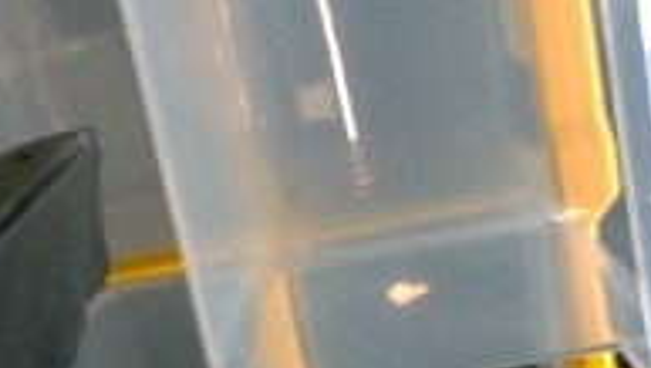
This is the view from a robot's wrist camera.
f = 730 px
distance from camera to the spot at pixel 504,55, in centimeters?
Close to 20.8 centimeters.
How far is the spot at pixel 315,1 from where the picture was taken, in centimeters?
Its depth is about 20.8 centimeters.
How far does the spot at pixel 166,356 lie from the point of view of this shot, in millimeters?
231 millimeters.
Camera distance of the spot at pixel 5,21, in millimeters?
Estimated at 206 millimeters.
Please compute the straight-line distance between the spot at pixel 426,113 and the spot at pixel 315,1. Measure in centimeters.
It comes to 4.6 centimeters.
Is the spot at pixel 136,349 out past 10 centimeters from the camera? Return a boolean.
True
